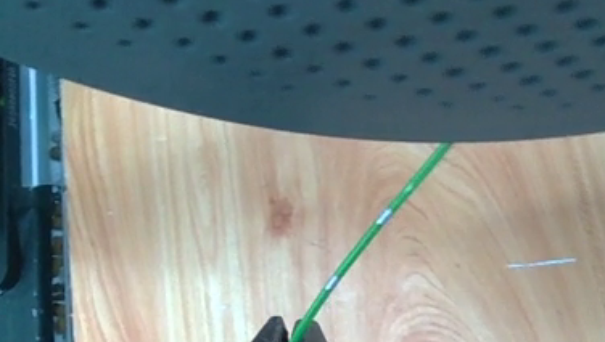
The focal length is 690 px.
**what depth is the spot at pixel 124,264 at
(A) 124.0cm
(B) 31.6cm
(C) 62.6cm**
B

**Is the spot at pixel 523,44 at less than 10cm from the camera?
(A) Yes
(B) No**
A

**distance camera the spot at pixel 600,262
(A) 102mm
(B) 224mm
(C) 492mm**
B

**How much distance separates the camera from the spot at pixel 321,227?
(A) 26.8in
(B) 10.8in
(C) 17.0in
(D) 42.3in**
B

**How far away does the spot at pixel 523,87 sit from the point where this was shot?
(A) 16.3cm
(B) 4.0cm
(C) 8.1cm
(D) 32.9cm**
C

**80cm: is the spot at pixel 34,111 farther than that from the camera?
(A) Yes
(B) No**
B

